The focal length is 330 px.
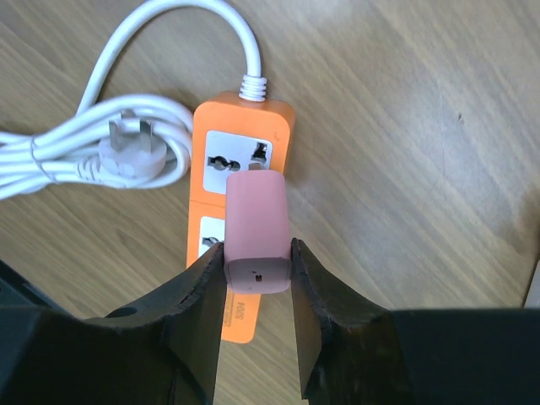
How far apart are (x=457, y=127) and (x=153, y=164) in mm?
168

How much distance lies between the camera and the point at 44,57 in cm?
19.6

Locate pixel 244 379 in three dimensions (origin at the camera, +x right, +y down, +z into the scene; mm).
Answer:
(-25, 155, 296)

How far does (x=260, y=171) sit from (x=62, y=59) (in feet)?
0.473

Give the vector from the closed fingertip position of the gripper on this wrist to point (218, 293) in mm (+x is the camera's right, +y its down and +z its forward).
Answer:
(-12, 9, -43)

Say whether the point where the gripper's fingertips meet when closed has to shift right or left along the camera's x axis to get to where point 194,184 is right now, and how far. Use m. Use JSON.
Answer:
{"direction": "left", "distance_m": 0.036}

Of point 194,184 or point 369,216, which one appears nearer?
point 194,184

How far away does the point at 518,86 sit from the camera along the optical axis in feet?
0.553

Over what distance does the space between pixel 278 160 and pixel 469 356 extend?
14.1 cm

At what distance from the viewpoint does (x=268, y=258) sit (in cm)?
13.1

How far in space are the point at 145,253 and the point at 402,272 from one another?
185 millimetres

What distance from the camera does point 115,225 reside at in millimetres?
242

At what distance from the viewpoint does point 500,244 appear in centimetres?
20.7

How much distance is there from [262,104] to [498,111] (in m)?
0.125

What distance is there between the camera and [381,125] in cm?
18.6

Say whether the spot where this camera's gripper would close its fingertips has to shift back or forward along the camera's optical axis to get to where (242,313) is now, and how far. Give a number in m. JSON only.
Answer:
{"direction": "forward", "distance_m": 0.063}

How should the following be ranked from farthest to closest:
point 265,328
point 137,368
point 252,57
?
point 265,328
point 252,57
point 137,368

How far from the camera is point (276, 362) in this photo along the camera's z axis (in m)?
0.281

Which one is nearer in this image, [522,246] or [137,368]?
[137,368]

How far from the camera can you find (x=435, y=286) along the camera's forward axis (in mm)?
227

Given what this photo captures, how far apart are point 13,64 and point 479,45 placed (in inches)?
10.35

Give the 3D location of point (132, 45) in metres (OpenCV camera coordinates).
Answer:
(-0.078, -0.090, 0.186)

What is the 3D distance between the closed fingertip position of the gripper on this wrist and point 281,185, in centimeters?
3.0

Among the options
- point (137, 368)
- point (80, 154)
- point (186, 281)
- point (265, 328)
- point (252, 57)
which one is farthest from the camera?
point (265, 328)

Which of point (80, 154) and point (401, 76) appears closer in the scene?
point (401, 76)

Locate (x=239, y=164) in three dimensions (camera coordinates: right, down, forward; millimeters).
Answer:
(-17, -21, 170)

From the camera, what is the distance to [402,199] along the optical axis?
0.667 ft
